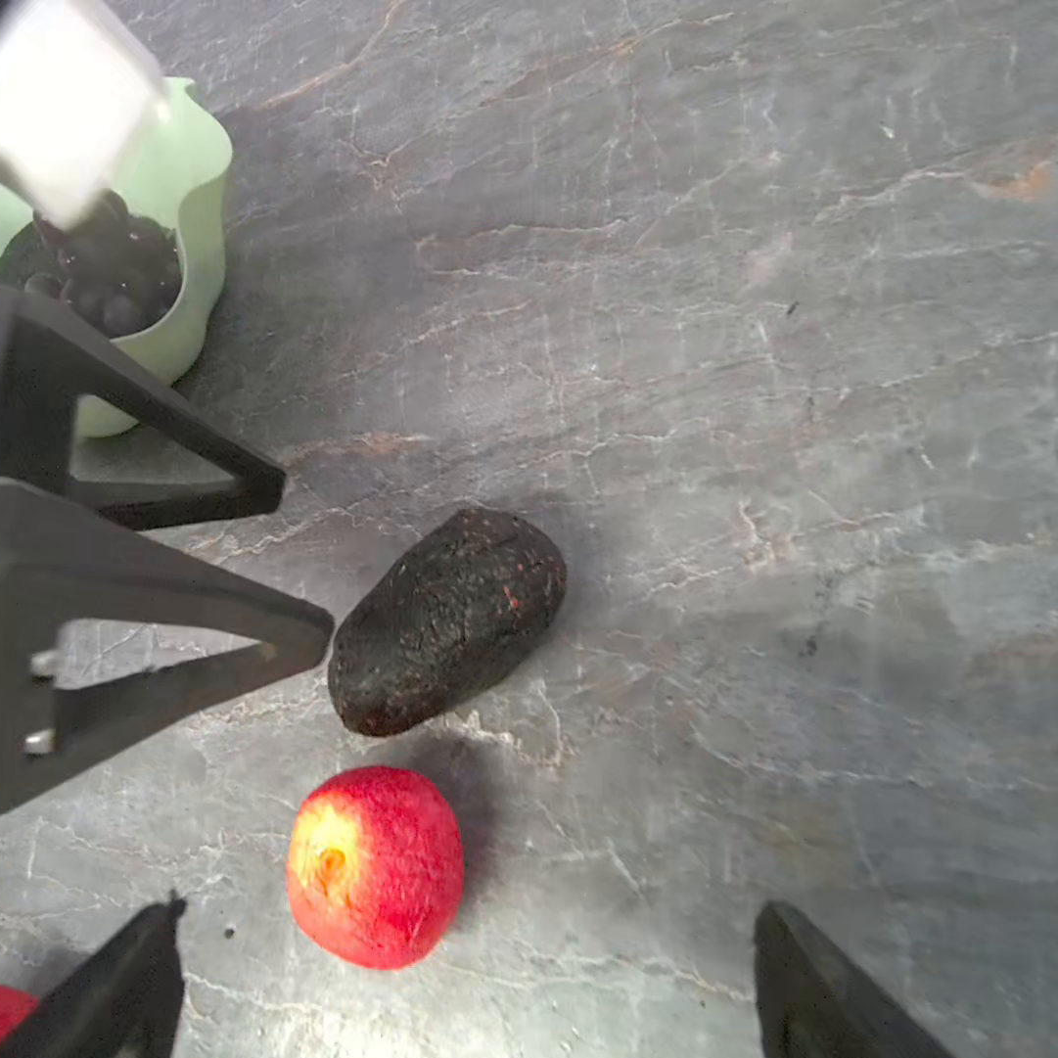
Measured across, the small red apple comes to 2.0 inches.
